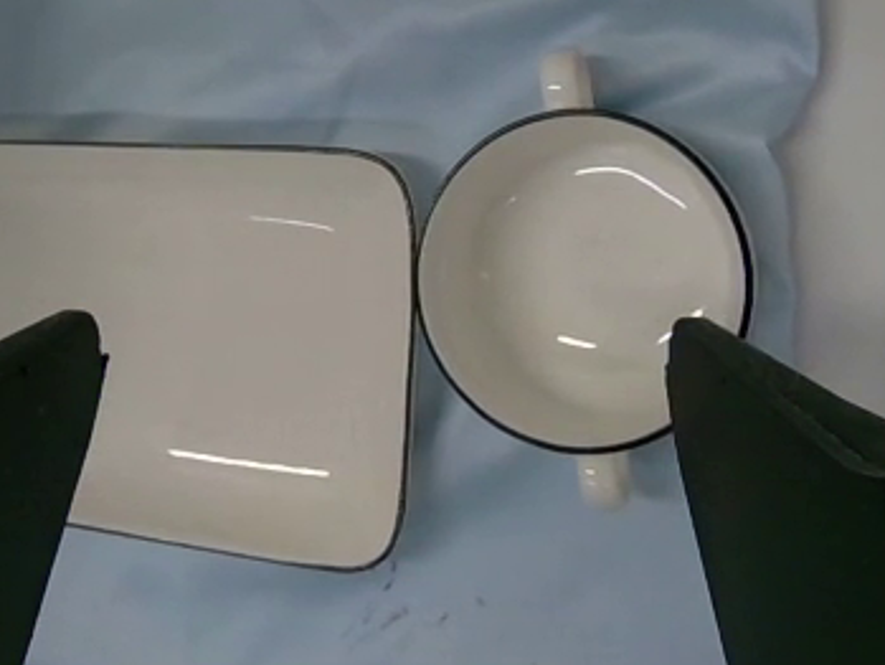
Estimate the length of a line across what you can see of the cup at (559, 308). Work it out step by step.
Real size ≈ 10.5 cm
Edges: (477, 411), (688, 151)
Apparent size = √((688 − 477)² + (411 − 151)²) = 335 px
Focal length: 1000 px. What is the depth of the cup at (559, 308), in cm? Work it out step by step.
Distance = focal length × real size / apparent size = 1000 × 10.5 / 335 = 31.3 cm
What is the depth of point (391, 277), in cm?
35.3
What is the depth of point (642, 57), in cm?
34.0
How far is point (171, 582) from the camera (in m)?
0.406
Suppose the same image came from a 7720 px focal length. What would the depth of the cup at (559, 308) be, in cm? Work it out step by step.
Distance = focal length × real size / apparent size = 7720 × 10.5 / 335 = 242.0 cm
